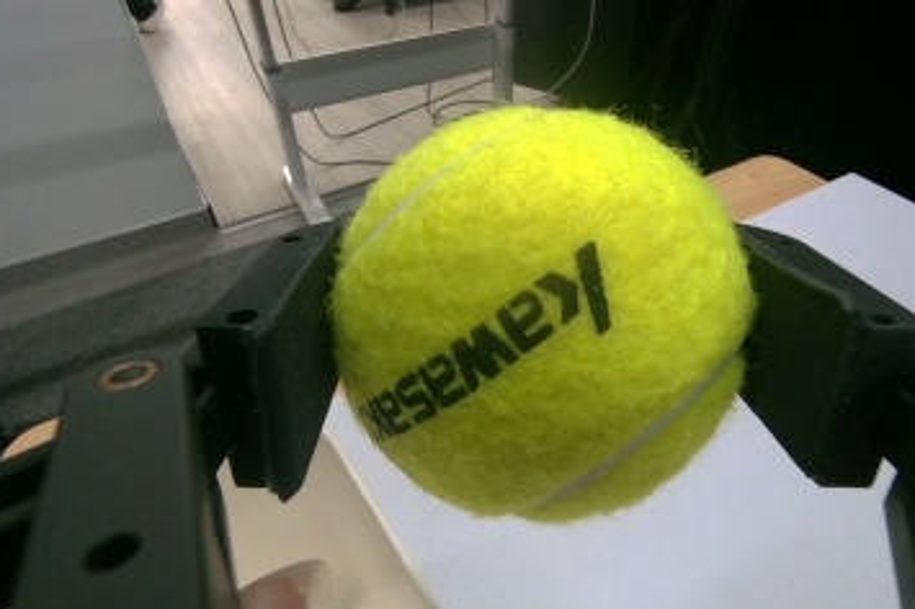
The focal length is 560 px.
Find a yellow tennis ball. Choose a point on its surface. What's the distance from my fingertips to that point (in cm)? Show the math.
Where the fingertips would meet: pixel (519, 285), depth ≈ 10.8 cm
Yellow tennis ball: pixel (542, 295), depth ≈ 7.8 cm
Ahead = object depth − fingertip depth = 7.8 − 10.8 = -3.0 cm
Right of the fingertips ≈ 0.2 cm
Down from the fingertips ≈ 0.3 cm
Straight-line distance = √(ahead² + right² + down²) = √((-3.0)² + 0.2² + 0.3²) = 3.0 cm
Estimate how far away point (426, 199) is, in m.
0.08
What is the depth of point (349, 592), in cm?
28.8
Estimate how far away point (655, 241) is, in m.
0.08
